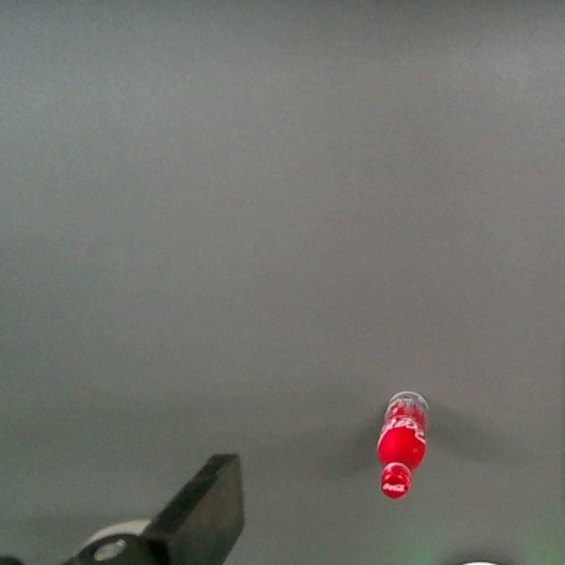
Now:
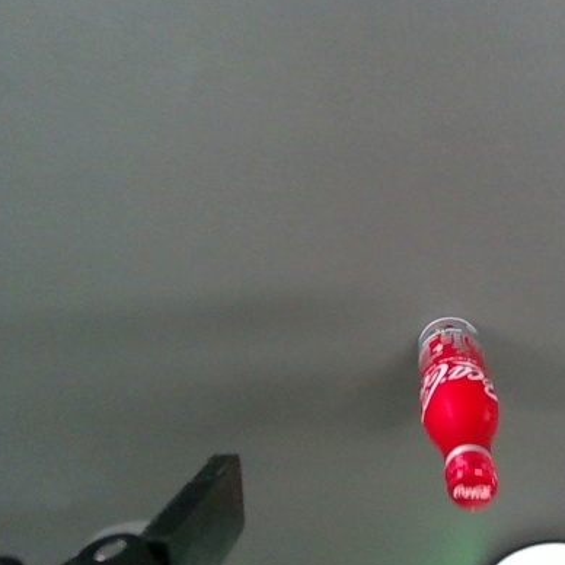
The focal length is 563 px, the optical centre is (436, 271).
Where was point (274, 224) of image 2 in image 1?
[298, 328]
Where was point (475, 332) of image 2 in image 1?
[423, 402]
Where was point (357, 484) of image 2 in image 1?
[343, 507]
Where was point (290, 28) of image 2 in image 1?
[313, 214]
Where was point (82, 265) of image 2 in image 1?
[179, 350]
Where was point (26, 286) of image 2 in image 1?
[144, 361]
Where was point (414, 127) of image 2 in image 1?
[385, 272]
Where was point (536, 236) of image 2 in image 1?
[463, 341]
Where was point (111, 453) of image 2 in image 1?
[181, 476]
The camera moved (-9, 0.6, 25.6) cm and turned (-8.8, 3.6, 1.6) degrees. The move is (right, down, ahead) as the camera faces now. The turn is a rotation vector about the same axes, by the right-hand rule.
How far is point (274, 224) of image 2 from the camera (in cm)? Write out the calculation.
Same point in image 1: (298, 328)
Lens distortion: small
With the camera's turn undone = (298, 328) rotated by (8.8, -3.6, -1.6) degrees = (261, 246)
Parallax in y = 246 - 224 = 22 px
Pixels from centre = 246 - 271 = -25 px
Depth = (focal length * move down - pixels from centre * move ahead) / parallax = (563 * 0.6 - (-25) * 25.6) / 22 = (337.8 - (-640)) / 22 = 977.8 / 22 = 44.4 cm
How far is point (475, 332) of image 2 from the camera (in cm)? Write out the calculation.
Same point in image 1: (423, 402)
Lens distortion: small
With the camera's turn undone = (423, 402) rotated by (8.8, -3.6, -1.6) degrees = (391, 314)
Parallax in x = 391 - 475 = -84 px
Pixels from centre = 391 - 436 = -45 px
Depth = (focal length * move right - pixels from centre * move ahead) / parallax = (563 * (-9) - (-45) * 25.6) / (-84) = (-5067 - (-1152)) / (-84) = -3915 / (-84) = 46.6 cm
